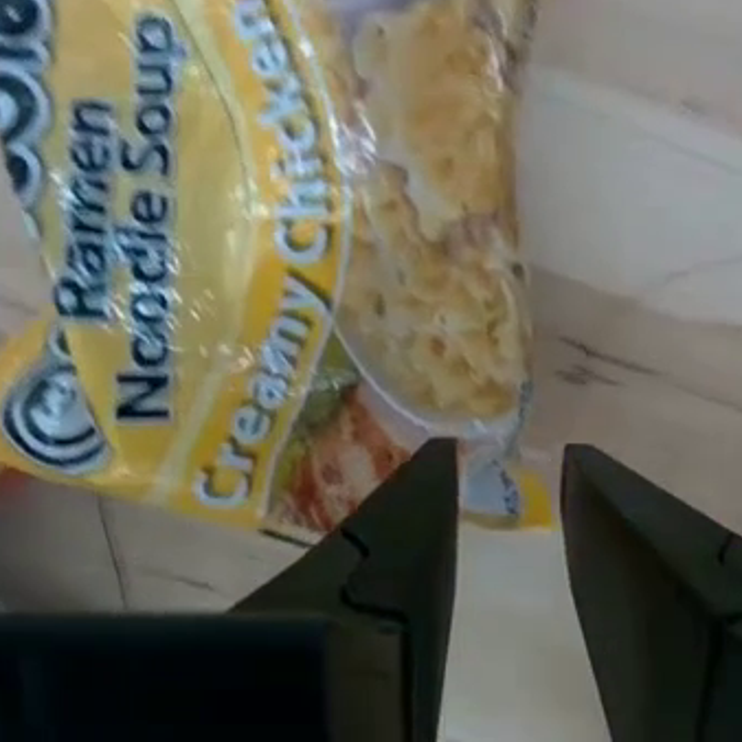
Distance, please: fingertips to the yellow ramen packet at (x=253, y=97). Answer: 77 mm.
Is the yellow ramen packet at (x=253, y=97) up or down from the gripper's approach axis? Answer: Up.
